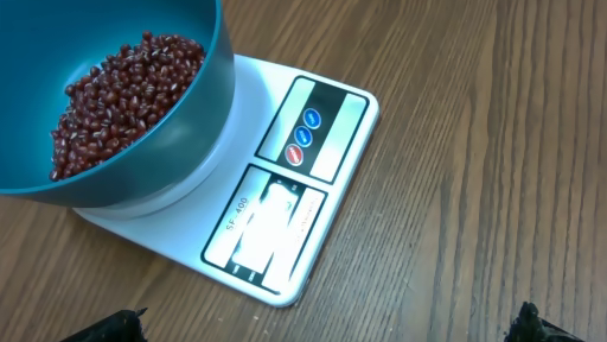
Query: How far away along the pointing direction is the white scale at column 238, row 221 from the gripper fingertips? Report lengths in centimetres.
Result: About 13.5 cm.
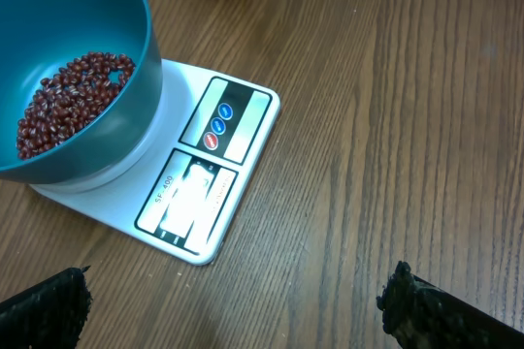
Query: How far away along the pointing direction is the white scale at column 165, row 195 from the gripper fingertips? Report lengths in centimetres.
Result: About 13.4 cm.
